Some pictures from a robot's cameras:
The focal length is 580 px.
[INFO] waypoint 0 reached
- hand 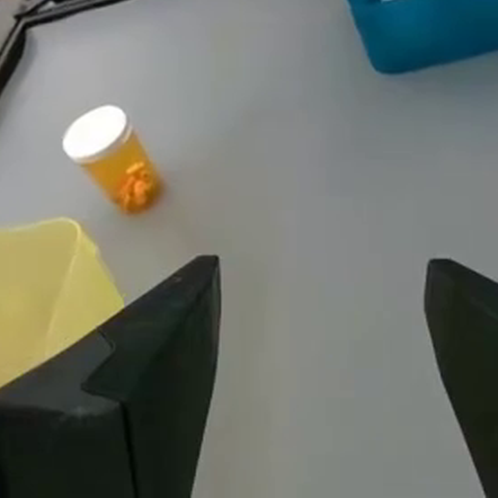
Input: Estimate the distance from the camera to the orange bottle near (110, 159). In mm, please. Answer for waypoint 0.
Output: The depth is 391 millimeters.
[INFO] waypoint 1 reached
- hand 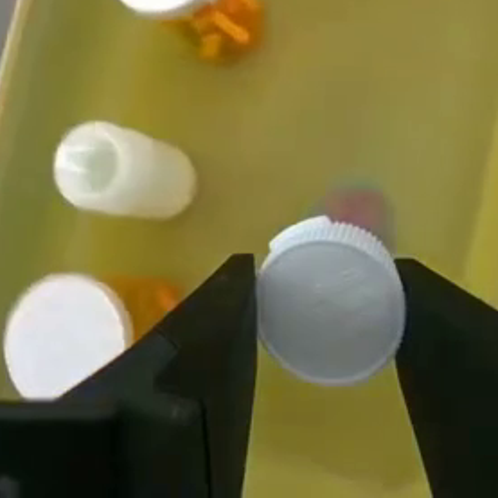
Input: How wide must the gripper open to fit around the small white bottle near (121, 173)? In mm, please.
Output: 36 millimeters
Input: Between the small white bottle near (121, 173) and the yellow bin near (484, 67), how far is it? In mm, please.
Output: Straight line: 156 millimeters.
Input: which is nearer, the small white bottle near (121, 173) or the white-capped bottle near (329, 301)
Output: The white-capped bottle is nearer the lens.
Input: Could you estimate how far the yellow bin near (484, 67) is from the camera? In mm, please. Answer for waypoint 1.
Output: Estimated at 246 millimeters.
